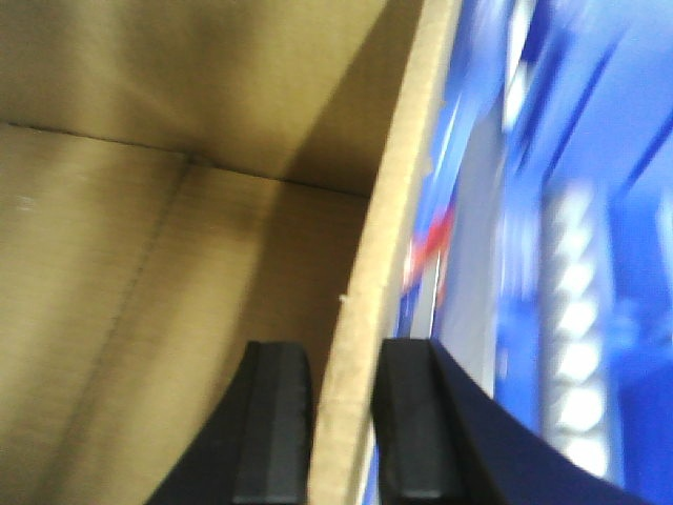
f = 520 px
Let me know the depth of pixel 489,217.
39.0cm
please estimate depth for pixel 131,315
30.1cm
Not the pixel distance, the real one: how far is pixel 495,473 from pixel 624,33?
33.1cm
Identify the one closer to the camera: pixel 198,75 or pixel 302,469.
pixel 302,469
